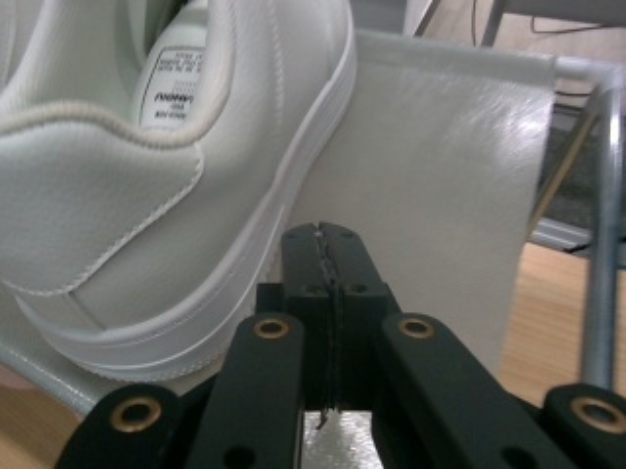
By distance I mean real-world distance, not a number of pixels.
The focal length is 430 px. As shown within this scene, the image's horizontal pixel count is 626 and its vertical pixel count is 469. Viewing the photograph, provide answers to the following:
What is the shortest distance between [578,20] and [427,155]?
153.1 centimetres

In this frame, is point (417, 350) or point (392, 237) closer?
point (417, 350)

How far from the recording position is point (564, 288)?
1.222 ft

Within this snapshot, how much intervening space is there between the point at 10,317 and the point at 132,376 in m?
0.065

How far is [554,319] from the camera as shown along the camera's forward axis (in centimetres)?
35.5

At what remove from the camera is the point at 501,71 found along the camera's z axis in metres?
0.246

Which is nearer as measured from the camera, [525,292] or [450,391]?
[450,391]

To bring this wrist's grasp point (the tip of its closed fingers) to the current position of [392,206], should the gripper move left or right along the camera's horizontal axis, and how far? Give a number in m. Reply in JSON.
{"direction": "right", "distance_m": 0.036}

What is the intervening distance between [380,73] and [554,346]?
0.250 metres

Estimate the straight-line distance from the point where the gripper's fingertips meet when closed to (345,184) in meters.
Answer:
0.100

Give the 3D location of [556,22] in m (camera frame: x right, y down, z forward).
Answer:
(1.007, -0.883, 1.836)

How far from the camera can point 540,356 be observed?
1.107 feet

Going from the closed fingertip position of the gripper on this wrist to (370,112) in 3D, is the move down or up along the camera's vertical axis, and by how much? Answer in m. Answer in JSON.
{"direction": "up", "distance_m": 0.073}

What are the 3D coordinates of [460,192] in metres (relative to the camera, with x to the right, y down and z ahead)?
(0.066, -0.019, 0.198)

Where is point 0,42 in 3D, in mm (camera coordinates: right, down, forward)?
(-133, -82, 170)

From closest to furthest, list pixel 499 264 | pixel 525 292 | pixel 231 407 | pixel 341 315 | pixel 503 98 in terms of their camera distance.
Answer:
pixel 231 407 → pixel 341 315 → pixel 499 264 → pixel 503 98 → pixel 525 292

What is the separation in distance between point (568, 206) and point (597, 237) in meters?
1.240

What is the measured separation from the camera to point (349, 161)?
215 millimetres

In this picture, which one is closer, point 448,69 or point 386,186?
point 386,186

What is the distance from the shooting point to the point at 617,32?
70.07 inches

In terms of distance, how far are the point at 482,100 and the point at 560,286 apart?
21.6 cm

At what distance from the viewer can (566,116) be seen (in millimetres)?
1502

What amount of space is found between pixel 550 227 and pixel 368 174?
1158 mm

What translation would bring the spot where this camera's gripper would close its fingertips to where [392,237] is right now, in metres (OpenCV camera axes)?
(0.034, -0.005, 0.076)

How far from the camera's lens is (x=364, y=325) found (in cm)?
8.0

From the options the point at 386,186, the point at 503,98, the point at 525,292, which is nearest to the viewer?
the point at 386,186

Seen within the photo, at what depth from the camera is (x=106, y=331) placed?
120mm
